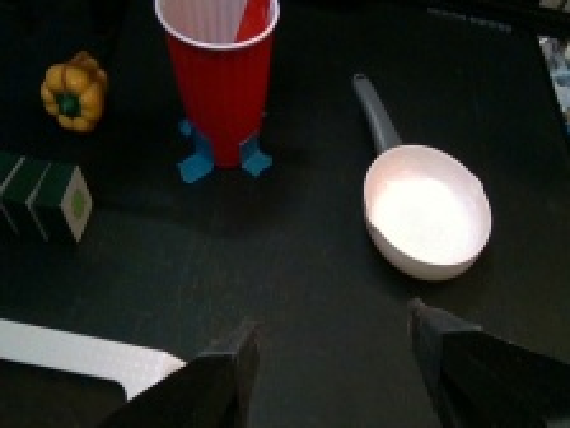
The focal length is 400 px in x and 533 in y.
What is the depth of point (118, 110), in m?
0.419
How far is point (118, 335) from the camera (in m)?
0.310
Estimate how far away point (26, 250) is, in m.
0.332
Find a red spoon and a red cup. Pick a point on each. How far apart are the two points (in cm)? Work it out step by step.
Red spoon: pixel (255, 19), depth ~ 35.4 cm
Red cup: pixel (222, 82), depth ~ 32.9 cm
Offset across the image ~ 5.7 cm
Depth offset = 35.4 - 32.9 = 2.5 cm
Distance = sqrt(offset across the image**2 + depth offset**2) = sqrt(5.7**2 + 2.5**2) = 6.2 cm
